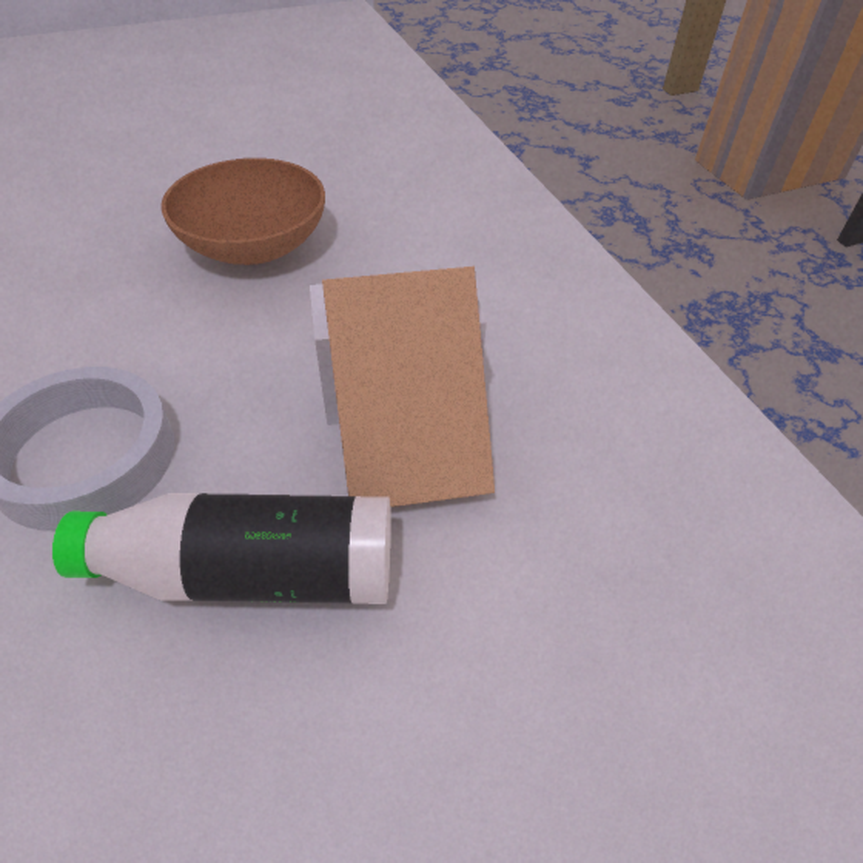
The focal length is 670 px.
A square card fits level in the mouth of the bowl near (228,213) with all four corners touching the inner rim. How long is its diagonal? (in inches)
4
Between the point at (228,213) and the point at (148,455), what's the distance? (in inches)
10
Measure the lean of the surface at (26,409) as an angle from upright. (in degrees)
1
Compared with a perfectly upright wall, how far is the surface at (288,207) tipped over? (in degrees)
48
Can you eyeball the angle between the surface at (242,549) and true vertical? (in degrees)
57
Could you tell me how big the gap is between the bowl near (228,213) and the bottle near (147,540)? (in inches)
8
